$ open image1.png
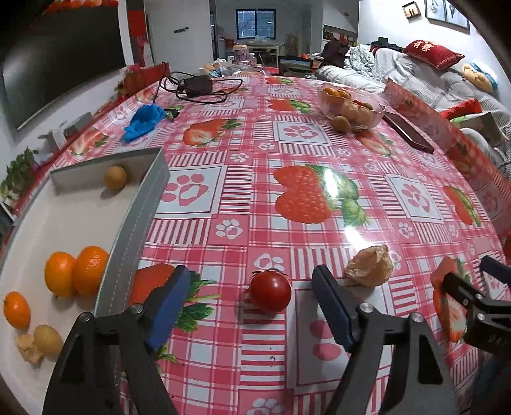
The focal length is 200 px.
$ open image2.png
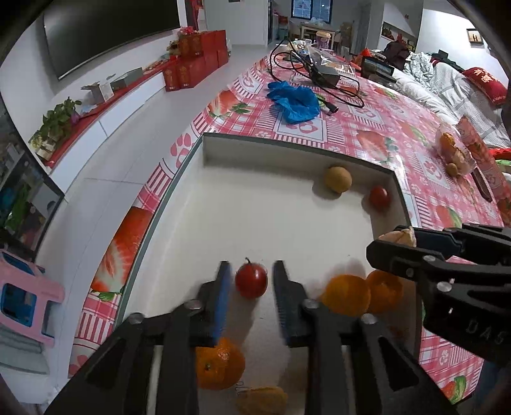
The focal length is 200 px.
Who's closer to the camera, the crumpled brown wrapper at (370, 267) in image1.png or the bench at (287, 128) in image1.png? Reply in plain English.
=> Going with the crumpled brown wrapper.
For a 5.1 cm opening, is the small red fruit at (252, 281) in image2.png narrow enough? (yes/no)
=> Yes
